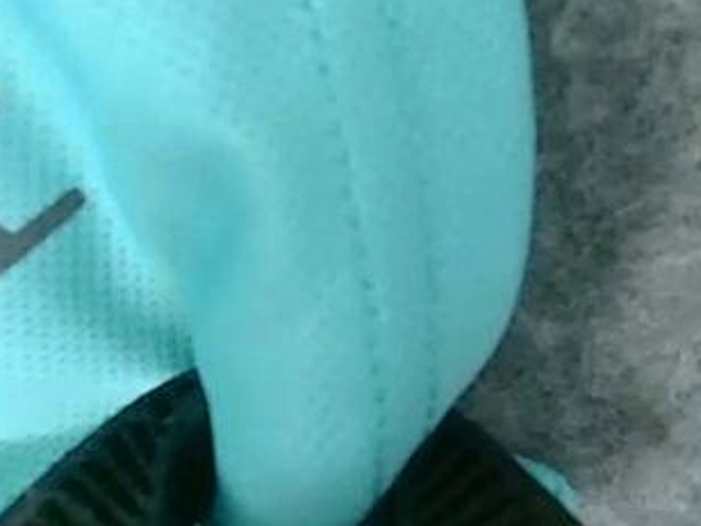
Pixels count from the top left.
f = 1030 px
Pick the nearer of the spot at (677,488) and the spot at (301,126).
Answer:
The spot at (301,126).
distance from camera to the spot at (347,249)?
Answer:
About 97 mm from the camera.
Order the teal shirt seen at (101,64) and the spot at (169,376) by distance to the camera: which is closest?
Answer:
The teal shirt seen at (101,64).
What is the distance between the spot at (301,126) and the teal shirt seen at (101,64), measured point to point?
Answer:
I get 21 mm.
